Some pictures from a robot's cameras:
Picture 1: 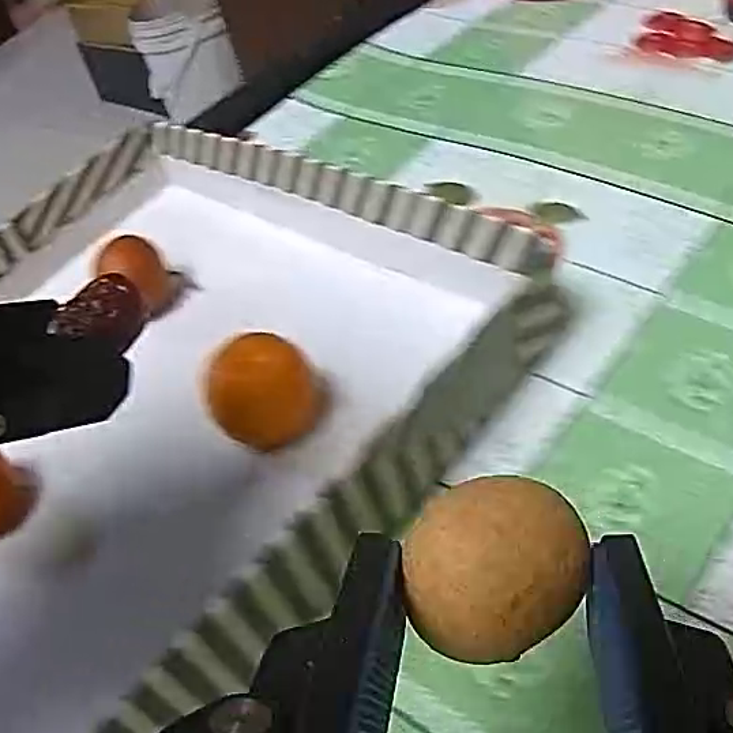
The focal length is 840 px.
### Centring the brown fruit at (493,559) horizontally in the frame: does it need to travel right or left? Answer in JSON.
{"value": "left"}

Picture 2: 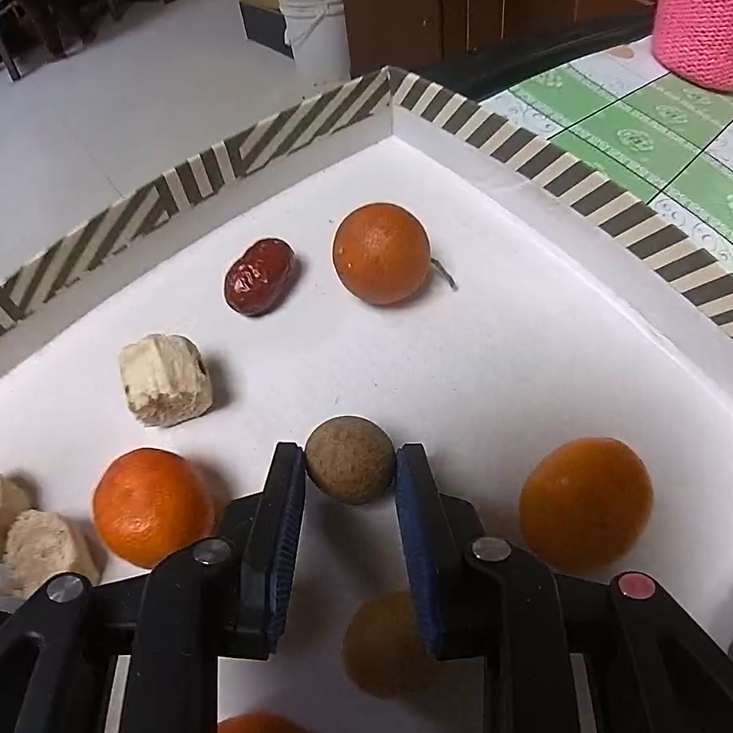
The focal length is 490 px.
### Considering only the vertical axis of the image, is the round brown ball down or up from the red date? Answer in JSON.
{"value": "down"}

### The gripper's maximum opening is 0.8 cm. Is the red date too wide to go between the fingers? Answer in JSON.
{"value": true}

